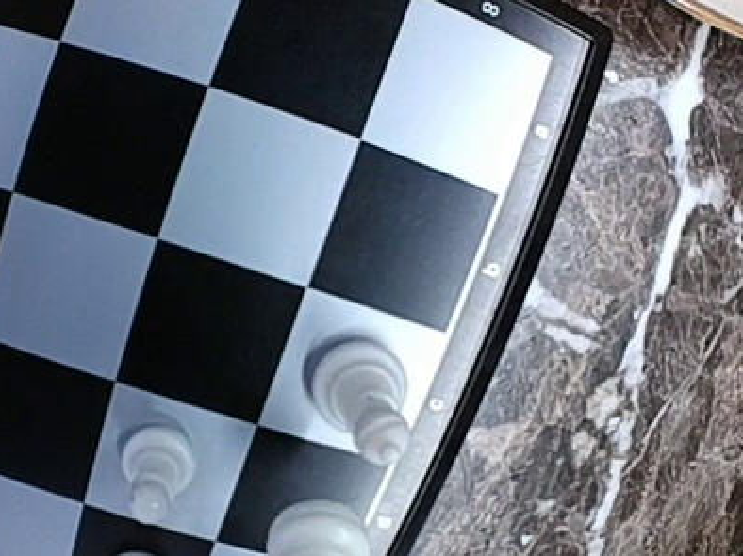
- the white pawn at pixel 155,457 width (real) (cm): 1.5
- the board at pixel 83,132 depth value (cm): 11.9
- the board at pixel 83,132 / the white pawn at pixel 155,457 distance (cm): 6.7
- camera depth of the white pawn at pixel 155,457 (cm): 12.8
